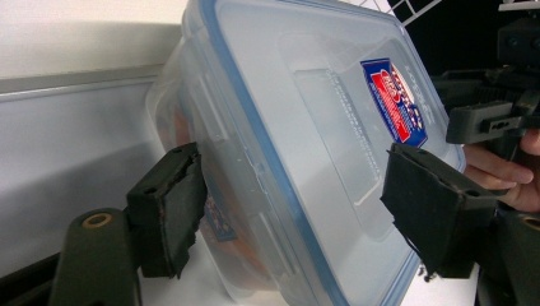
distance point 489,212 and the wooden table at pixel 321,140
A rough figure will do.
No wooden table in this image
